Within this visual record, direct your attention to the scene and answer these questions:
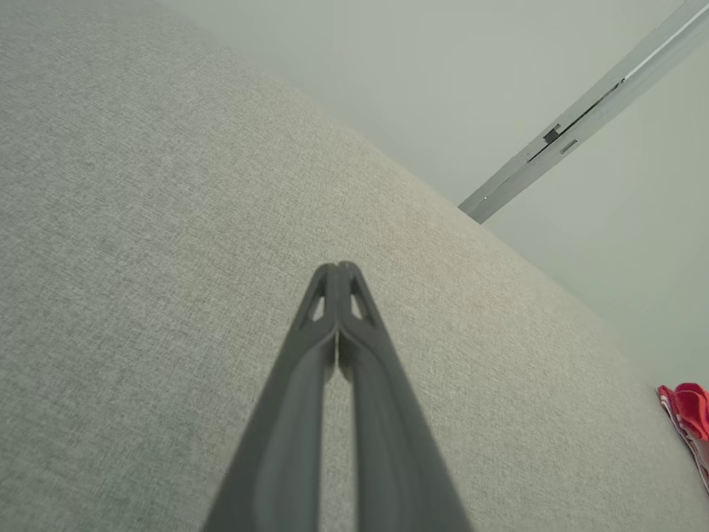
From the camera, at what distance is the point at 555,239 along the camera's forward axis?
2.800 ft

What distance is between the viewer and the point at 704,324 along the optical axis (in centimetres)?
92.3

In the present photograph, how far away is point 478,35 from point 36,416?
2.428 feet

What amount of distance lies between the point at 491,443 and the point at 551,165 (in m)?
0.676

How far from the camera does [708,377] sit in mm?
1020

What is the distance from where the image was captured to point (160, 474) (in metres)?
0.131

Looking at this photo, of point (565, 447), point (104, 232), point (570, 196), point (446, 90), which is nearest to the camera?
point (104, 232)

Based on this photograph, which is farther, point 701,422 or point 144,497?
point 701,422

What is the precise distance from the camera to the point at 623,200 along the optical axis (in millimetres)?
774

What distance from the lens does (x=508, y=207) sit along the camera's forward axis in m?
0.829

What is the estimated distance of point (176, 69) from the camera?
0.277 metres

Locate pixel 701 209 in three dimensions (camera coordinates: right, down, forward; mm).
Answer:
(711, -116, 759)

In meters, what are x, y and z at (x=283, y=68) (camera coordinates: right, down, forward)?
(-0.134, -0.380, 0.667)

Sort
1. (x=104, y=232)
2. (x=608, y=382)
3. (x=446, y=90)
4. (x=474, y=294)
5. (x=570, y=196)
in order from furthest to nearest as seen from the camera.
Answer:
(x=570, y=196), (x=446, y=90), (x=608, y=382), (x=474, y=294), (x=104, y=232)

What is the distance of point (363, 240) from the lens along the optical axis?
0.280m

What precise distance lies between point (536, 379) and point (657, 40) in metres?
0.620

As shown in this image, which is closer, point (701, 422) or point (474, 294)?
point (474, 294)

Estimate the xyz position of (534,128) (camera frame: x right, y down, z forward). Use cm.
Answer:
(34.4, -26.5, 70.4)

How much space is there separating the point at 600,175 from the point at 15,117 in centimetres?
90.0

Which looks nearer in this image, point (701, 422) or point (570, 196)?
point (701, 422)

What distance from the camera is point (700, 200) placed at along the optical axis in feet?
2.458

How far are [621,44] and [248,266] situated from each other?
732mm

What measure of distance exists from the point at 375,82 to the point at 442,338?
571 millimetres
